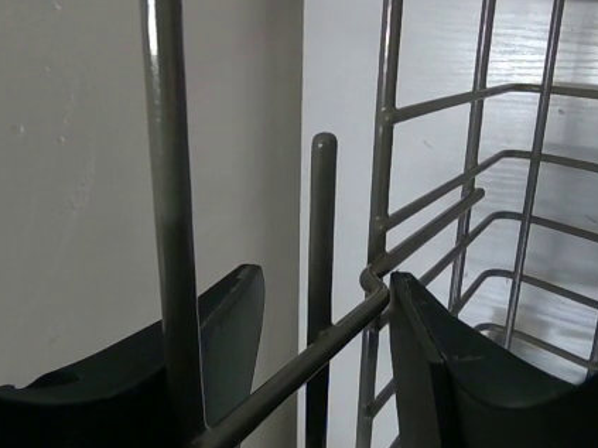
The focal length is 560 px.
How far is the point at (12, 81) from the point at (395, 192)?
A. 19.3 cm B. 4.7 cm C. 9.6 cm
A

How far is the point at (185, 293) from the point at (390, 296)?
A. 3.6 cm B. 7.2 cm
B

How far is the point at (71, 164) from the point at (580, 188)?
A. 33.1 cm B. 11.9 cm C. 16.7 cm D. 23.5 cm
D

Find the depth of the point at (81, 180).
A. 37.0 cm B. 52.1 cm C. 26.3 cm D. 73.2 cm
C

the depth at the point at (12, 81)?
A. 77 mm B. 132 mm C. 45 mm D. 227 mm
D

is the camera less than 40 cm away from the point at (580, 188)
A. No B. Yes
B

